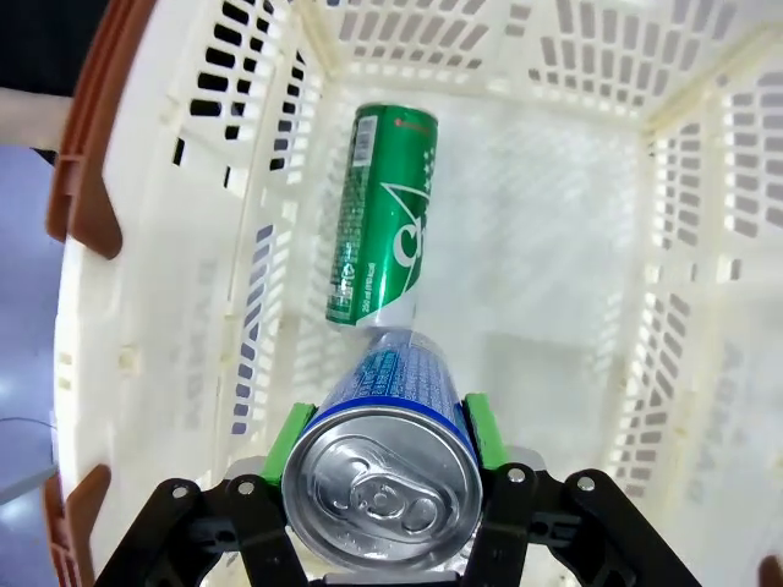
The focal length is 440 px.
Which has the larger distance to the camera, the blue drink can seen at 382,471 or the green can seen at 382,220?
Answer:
green can
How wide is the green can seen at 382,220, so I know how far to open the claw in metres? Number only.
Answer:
0.050
